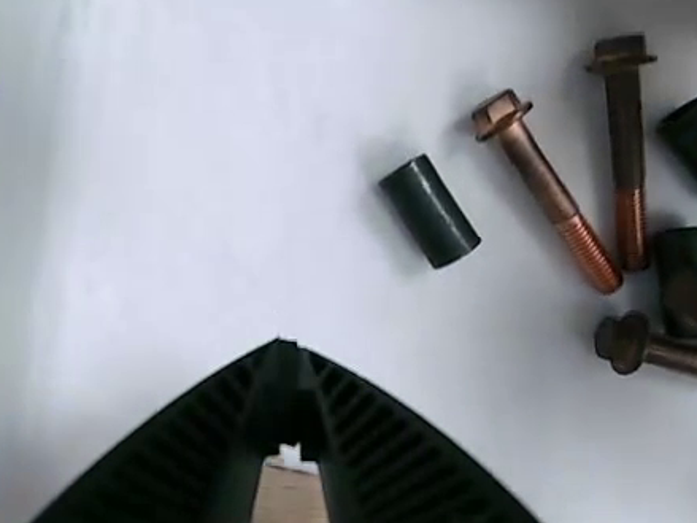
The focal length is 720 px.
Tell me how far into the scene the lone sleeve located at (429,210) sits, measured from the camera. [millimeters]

roughly 216 millimeters

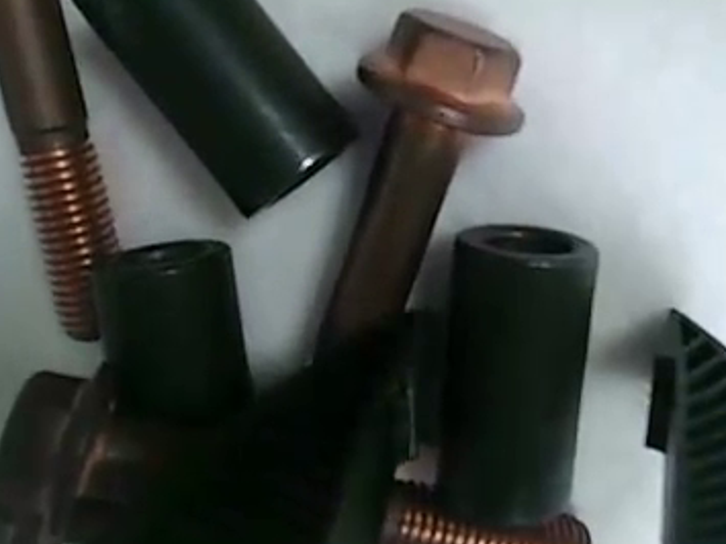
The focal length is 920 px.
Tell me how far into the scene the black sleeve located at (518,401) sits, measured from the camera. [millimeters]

roughly 119 millimeters

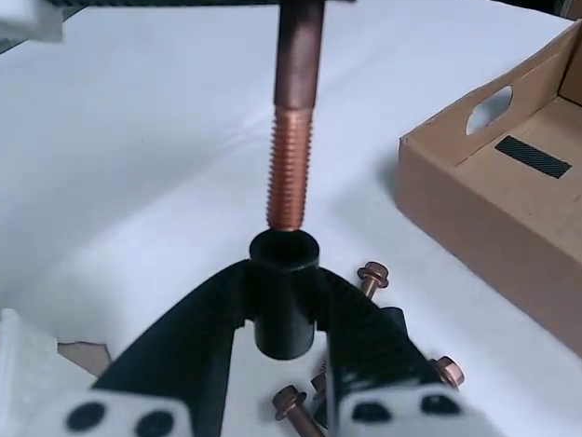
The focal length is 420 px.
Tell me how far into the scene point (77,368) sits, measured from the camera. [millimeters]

roughly 200 millimeters

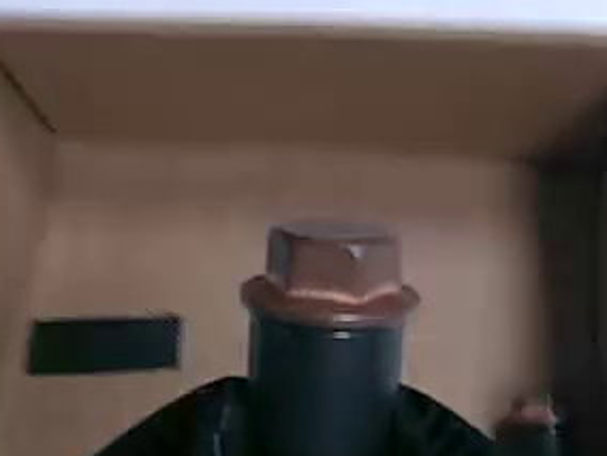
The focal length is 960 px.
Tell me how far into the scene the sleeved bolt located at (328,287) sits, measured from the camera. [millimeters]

roughly 125 millimeters

